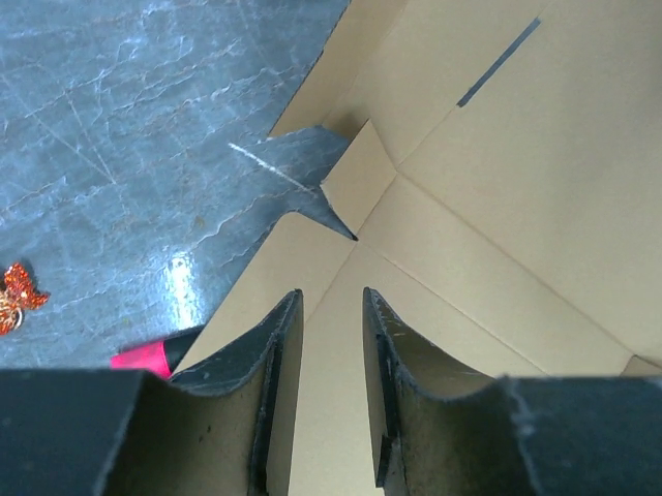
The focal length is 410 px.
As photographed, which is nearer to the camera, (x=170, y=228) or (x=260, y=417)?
(x=260, y=417)

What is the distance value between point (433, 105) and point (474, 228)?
0.095 metres

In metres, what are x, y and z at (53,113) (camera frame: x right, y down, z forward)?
(-0.173, -0.083, 0.245)

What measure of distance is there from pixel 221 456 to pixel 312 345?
0.228m

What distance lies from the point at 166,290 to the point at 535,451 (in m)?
0.263

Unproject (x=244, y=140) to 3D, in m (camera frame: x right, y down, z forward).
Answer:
(-0.061, -0.073, 0.269)

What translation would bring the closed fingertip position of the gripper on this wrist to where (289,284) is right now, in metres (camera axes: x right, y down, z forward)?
(-0.031, 0.005, 0.126)

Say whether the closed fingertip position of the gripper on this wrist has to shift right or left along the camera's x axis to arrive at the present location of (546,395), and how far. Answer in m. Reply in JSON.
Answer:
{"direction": "right", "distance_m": 0.019}

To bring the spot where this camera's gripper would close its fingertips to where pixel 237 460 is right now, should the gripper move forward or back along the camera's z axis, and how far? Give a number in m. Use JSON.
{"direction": "back", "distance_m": 0.089}

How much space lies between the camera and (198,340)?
23.7 cm

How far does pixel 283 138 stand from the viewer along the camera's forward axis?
0.274 metres

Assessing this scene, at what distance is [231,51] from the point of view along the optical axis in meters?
0.265

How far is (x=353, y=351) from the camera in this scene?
287 mm

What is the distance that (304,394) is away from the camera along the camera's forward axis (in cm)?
28.0

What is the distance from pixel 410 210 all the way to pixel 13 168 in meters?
0.254

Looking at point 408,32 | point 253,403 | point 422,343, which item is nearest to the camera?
point 253,403

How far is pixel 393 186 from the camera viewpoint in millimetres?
290

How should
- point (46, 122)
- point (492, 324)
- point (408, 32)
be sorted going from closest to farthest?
point (46, 122), point (408, 32), point (492, 324)

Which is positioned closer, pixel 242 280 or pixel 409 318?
pixel 242 280

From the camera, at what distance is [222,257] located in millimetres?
268

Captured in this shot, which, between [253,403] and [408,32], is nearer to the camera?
[253,403]

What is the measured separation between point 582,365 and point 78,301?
14.77 inches

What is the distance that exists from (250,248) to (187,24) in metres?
0.151

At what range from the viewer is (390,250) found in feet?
0.954

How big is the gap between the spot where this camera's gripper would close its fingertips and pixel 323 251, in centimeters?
13.3

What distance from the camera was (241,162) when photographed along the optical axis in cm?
26.9

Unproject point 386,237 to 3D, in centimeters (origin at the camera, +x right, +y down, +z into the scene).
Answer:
(3.5, -0.9, 29.0)
